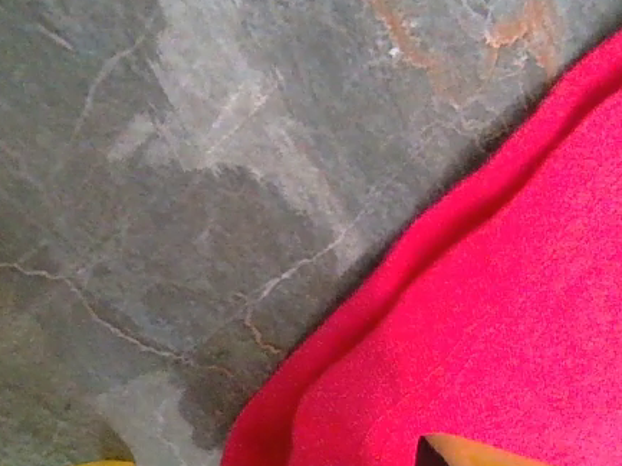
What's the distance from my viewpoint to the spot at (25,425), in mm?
About 78 millimeters.
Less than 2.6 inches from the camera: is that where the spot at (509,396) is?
Nope.
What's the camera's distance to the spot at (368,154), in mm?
About 88 millimeters.
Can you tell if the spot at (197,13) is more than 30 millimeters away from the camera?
Yep.
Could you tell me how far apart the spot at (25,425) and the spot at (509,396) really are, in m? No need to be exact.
About 0.09 meters.
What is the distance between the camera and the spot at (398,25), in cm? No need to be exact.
About 8 centimeters.
